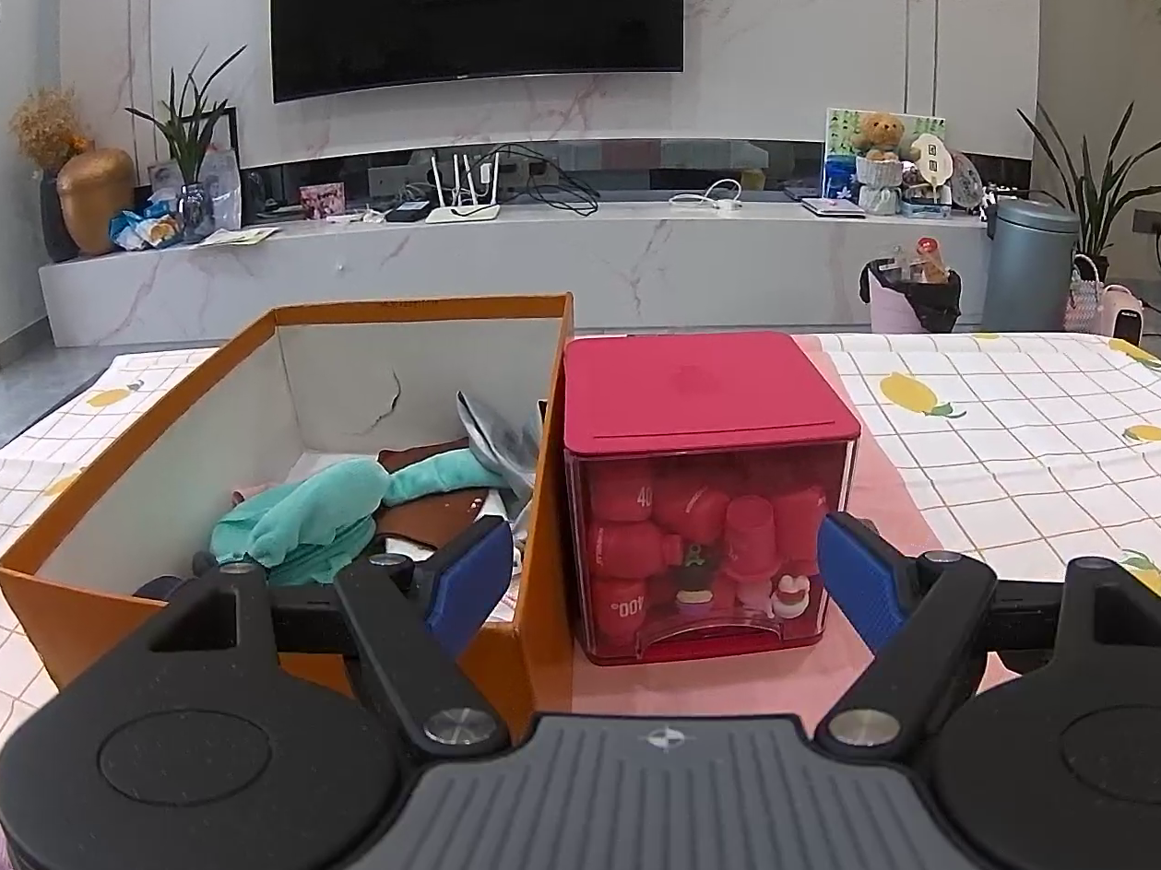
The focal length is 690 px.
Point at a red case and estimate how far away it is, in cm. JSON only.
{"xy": [709, 452], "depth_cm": 25.6}
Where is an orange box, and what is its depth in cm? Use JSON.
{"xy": [361, 377], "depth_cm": 42.8}
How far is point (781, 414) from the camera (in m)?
0.28
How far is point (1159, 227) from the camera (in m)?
2.05
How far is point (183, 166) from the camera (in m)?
1.62
